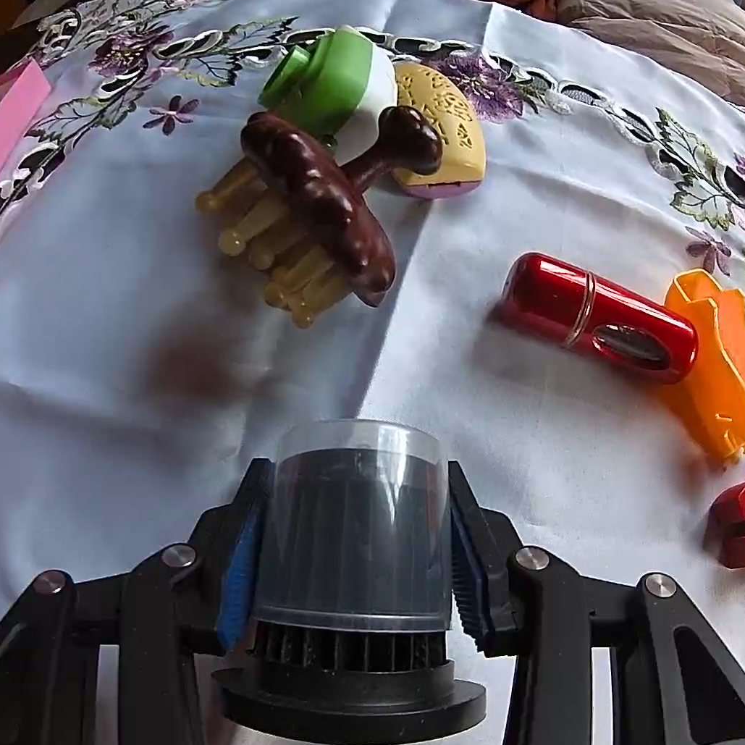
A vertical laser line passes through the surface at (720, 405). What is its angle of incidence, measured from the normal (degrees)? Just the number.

79

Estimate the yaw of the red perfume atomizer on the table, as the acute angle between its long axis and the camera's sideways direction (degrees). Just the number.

21

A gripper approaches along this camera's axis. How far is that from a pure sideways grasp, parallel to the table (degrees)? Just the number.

70

